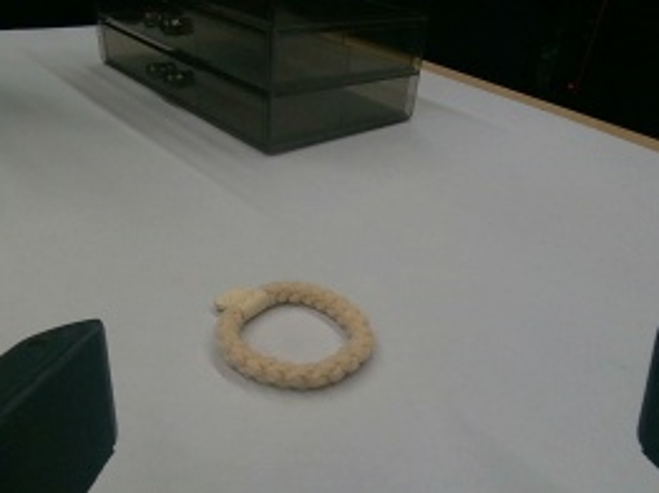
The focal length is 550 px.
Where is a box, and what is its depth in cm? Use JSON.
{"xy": [295, 69], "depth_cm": 31.3}
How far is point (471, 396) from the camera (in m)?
0.18
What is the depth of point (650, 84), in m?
1.70
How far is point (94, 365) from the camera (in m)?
0.08
